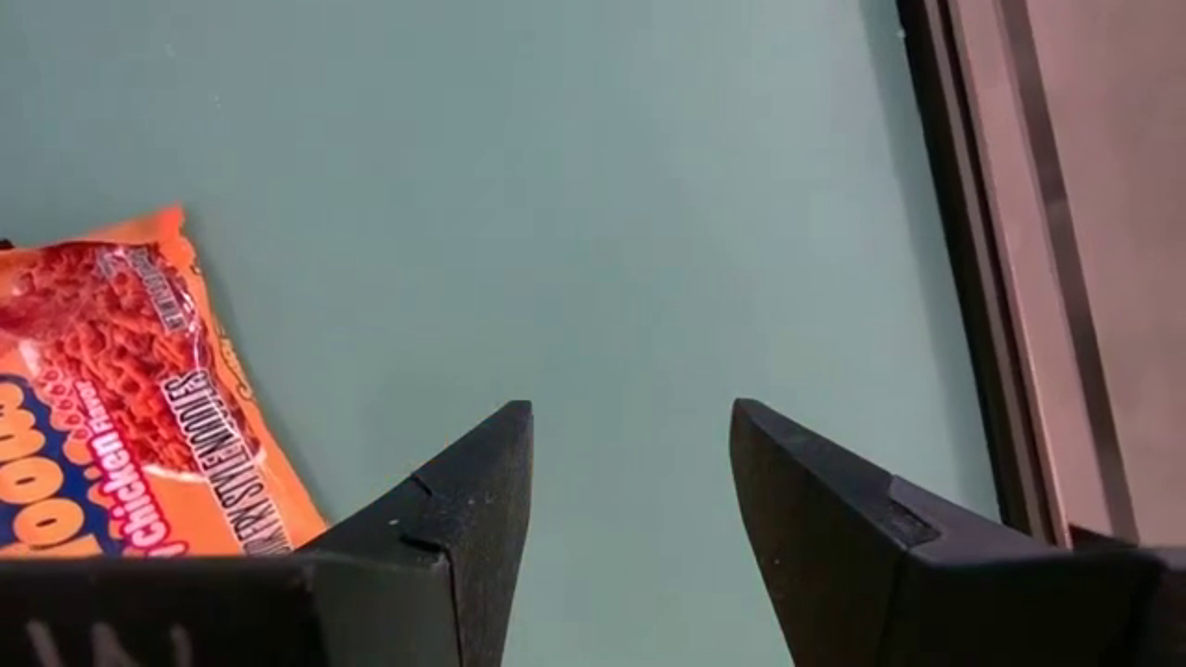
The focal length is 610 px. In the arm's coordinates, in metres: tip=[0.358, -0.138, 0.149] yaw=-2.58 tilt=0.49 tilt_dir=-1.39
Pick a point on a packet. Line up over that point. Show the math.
Packet: pixel (145, 471)
Spot straight below the gripper: (549, 413)
Error right in the picture ≈ -0.132 m
Error up in the picture ≈ -0.016 m
Picture right, in the arm's axes = (cos(yaw), sin(yaw)) = (cos(-2.58), sin(-2.58)) = (-0.846, -0.533)
Picture up, in the arm's axes = (-sin(yaw), cos(yaw)) = (0.533, -0.846)
Move = error right * picture right + error up * picture up = -0.132 * (-0.846, -0.533) + (-0.016) * (0.533, -0.846) = (0.103, 0.084) m
Target = tip + move = (0.358, -0.138) + (0.103, 0.084) = (0.461, -0.054) m
Distance to move = sqrt(0.103^2 + 0.084^2) = 0.133 m
Lined up to begin with (within 0.02 m)? 0.133 >= 0.02, so no
